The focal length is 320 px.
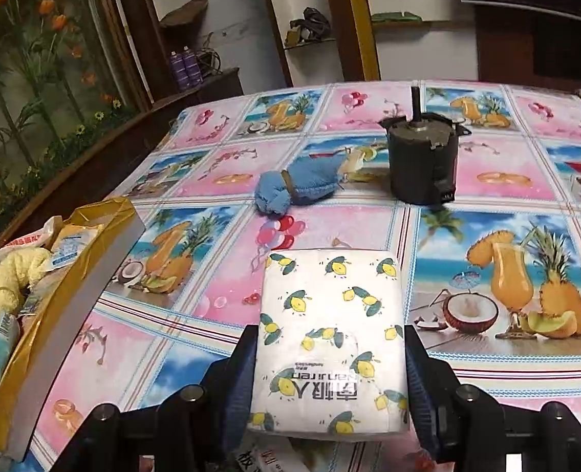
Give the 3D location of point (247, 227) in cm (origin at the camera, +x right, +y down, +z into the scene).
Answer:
(-3.8, -0.8, 27.7)

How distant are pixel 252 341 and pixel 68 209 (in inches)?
46.68

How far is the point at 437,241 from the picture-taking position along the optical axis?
0.203 metres

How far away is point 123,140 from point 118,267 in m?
1.127

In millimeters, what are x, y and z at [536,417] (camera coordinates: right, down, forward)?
(65, 49, 55)

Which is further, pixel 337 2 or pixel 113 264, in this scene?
pixel 337 2

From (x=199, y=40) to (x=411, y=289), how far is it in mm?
1916

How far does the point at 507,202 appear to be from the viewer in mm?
213

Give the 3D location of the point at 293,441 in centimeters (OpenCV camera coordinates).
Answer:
(-0.1, 9.9, 13.0)

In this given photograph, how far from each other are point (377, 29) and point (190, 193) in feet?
4.431

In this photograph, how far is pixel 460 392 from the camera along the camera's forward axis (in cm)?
6.9

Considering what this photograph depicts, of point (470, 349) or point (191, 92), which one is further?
point (191, 92)

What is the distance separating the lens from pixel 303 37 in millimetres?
1247

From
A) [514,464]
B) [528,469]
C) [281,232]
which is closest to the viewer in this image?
[528,469]

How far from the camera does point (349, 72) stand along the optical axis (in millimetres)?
1331

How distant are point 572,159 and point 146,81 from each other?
1.665 metres

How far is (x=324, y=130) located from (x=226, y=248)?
0.232 metres

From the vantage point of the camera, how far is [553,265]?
0.155 metres

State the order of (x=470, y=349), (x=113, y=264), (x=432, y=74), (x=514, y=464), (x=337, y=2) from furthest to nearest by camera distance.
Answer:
1. (x=432, y=74)
2. (x=337, y=2)
3. (x=113, y=264)
4. (x=470, y=349)
5. (x=514, y=464)

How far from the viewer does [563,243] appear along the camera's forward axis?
16.4 centimetres

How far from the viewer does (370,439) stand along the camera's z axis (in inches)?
3.44

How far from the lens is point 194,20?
1.420 meters

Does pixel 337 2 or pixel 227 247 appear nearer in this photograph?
pixel 227 247
